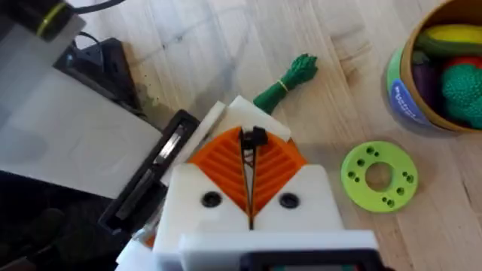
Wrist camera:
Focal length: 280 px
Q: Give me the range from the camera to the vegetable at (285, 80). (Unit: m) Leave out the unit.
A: 0.359
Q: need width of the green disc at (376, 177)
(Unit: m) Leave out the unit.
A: 0.089
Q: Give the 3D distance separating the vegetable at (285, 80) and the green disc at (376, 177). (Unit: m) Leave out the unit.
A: 0.172
